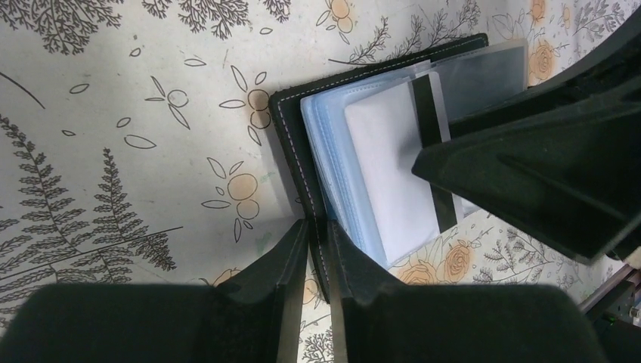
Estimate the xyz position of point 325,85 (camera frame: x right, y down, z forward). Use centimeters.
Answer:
(0.1, -4.4, 14.5)

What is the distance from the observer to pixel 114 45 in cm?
10.7

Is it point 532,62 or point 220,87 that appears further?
point 532,62

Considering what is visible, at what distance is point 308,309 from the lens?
15.8 cm

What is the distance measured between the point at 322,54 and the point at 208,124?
0.06 meters

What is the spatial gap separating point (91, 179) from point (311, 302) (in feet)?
0.35

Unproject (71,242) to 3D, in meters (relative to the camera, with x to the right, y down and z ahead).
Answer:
(-0.083, 0.019, 0.107)

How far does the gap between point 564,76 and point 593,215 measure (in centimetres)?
7.0

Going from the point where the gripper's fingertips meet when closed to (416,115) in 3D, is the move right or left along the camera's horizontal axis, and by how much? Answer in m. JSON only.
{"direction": "right", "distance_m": 0.048}

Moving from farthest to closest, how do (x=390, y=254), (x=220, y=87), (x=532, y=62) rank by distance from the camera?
(x=532, y=62) → (x=390, y=254) → (x=220, y=87)

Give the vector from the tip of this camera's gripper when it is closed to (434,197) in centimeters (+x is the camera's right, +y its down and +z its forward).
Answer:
(6.3, -1.2, 2.6)

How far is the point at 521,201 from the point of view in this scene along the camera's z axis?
0.14m

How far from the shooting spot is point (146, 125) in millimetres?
115

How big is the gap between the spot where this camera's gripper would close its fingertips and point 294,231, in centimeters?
2.7

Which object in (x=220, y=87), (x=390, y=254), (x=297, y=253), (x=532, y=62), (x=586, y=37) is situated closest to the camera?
(x=297, y=253)

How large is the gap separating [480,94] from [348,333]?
16.7 centimetres

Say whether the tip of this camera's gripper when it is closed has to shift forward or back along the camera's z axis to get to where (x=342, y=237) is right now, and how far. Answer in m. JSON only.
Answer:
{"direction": "back", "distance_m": 0.032}

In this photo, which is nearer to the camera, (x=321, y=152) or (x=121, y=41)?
(x=121, y=41)

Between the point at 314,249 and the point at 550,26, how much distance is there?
0.26 meters

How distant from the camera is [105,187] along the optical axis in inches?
4.33

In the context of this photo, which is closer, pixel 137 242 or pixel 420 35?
pixel 137 242

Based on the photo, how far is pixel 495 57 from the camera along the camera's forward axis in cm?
17.3

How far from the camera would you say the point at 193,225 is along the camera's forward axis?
126mm

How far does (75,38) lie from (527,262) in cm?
31.9

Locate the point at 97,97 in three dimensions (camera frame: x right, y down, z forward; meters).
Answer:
(-0.074, -0.029, 0.106)

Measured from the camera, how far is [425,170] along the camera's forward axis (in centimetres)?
14.6

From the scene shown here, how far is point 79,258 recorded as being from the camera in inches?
4.25
